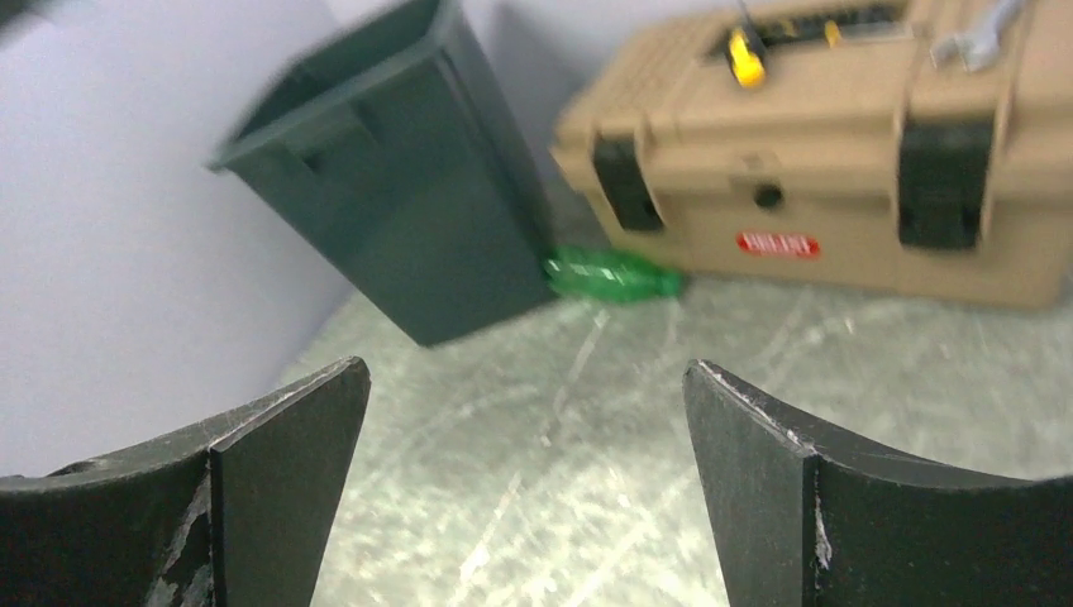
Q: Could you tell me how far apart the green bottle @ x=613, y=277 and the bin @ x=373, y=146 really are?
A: 294 millimeters
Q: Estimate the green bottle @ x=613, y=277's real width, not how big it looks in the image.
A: 60 millimeters
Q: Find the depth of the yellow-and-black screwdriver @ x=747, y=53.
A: 440 millimeters
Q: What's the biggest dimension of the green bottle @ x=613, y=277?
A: 165 millimeters
